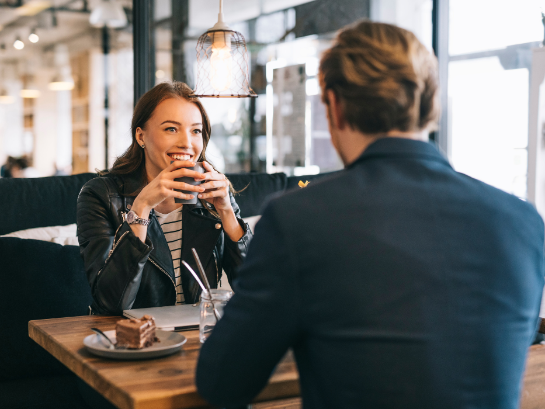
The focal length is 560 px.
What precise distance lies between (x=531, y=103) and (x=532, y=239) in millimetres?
2672

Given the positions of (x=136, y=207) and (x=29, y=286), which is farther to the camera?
(x=29, y=286)

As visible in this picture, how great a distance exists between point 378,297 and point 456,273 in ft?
0.35

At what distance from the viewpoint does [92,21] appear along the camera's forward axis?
3.94 metres

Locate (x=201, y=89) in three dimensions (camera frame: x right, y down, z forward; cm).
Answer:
(-28, -46, 225)

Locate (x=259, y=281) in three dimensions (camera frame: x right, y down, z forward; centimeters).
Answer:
(-2, 10, 70)

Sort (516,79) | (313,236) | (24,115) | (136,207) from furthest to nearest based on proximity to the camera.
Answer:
(24,115), (516,79), (136,207), (313,236)

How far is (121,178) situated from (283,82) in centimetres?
252

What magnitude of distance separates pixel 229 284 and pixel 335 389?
4.80 ft

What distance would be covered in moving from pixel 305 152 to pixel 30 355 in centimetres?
278

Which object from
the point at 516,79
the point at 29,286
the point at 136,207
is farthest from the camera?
the point at 516,79

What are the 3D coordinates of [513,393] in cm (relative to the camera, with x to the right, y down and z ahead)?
(33, 25, 76)

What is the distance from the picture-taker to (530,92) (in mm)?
3173

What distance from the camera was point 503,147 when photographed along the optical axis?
3663 millimetres

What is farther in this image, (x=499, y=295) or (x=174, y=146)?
(x=174, y=146)

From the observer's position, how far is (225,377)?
2.40 ft

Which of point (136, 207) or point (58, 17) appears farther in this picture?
point (58, 17)

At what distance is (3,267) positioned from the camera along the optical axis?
5.79 feet

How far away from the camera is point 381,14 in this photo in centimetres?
413

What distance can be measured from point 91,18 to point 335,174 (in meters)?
3.67

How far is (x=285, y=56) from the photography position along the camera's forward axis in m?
4.00

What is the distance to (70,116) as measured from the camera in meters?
4.30

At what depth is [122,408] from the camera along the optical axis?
0.87m
